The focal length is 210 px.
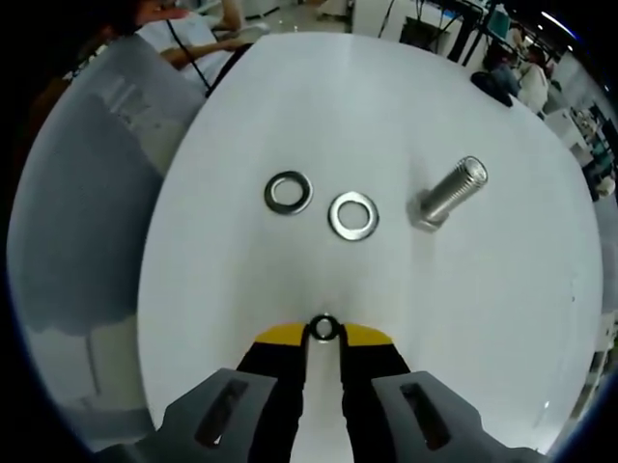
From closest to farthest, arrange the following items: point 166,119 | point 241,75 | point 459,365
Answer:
point 459,365 < point 166,119 < point 241,75

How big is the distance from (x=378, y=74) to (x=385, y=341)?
0.282 metres

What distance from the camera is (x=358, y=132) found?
16.2cm

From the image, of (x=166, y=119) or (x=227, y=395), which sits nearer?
(x=227, y=395)

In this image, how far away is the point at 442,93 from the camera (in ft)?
0.623

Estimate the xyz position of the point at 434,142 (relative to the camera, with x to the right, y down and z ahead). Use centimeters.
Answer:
(11.5, -9.1, 16.1)

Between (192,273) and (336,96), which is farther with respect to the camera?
(336,96)

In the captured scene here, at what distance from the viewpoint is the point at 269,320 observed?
0.122 meters

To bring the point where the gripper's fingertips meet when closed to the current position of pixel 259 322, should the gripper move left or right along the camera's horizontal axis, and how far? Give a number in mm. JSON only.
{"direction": "left", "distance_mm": 41}

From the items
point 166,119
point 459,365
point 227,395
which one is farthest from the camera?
point 166,119

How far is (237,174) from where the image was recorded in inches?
5.99

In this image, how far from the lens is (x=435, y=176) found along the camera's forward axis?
0.150 meters

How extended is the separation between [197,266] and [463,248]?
0.674 ft

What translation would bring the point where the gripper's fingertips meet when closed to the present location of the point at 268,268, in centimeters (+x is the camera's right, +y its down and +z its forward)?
(-3.5, -4.0, 0.6)

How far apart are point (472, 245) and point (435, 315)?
6.7cm

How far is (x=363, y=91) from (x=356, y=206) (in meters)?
0.146

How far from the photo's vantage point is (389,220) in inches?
5.49

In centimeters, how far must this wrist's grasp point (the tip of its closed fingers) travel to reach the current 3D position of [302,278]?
3.7

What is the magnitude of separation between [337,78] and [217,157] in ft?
0.538

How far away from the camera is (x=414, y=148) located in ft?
0.519

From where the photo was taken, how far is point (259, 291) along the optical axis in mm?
127

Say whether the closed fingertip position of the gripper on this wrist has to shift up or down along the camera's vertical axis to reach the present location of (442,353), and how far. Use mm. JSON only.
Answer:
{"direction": "down", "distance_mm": 26}

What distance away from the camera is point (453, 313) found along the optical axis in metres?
0.120

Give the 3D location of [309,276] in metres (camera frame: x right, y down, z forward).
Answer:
(-0.004, 0.026, 0.130)

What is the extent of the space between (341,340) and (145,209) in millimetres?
211

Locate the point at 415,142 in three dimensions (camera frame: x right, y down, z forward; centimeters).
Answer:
(9.2, -8.6, 16.0)

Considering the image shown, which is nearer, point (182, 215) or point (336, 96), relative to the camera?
point (182, 215)
